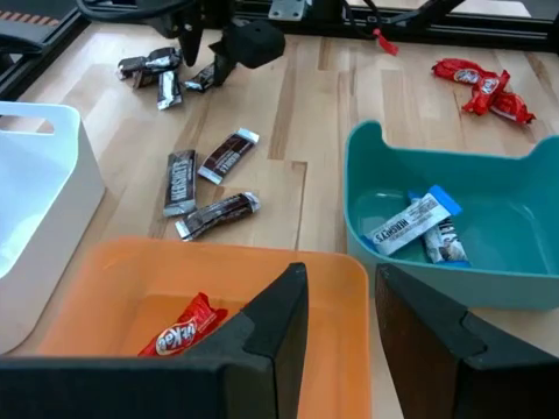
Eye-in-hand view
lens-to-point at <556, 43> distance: 0.54 m
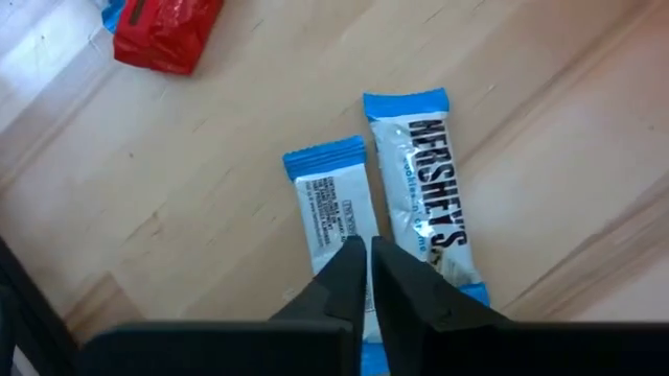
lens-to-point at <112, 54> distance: 0.16 m
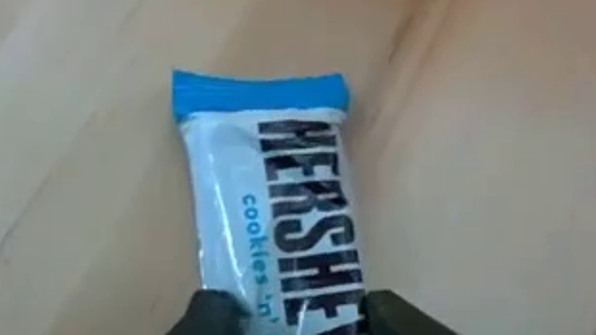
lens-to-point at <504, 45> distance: 0.13 m
